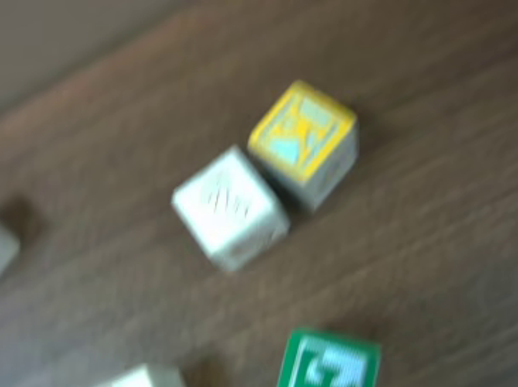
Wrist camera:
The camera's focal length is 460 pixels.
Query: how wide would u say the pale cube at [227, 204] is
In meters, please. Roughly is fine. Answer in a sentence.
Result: The true width of the pale cube at [227, 204] is 0.03 m.
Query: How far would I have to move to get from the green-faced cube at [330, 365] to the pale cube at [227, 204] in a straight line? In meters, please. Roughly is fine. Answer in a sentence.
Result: Taking depth into account, the green-faced cube at [330, 365] and the pale cube at [227, 204] are 0.07 m apart.
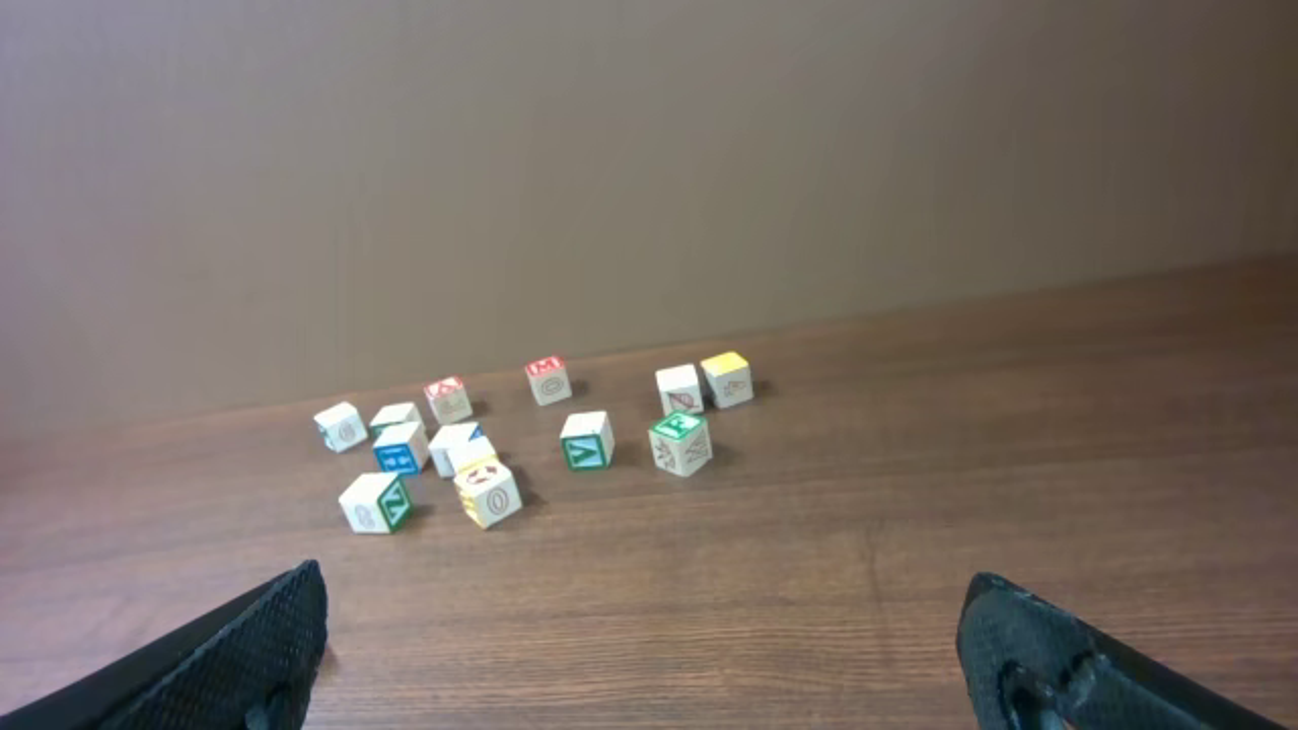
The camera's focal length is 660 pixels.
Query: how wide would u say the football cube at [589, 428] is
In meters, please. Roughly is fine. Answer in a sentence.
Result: The true width of the football cube at [589, 428] is 0.04 m.
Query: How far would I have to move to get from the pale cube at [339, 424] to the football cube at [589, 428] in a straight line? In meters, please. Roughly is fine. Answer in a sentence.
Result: Taking depth into account, the pale cube at [339, 424] and the football cube at [589, 428] are 0.25 m apart.
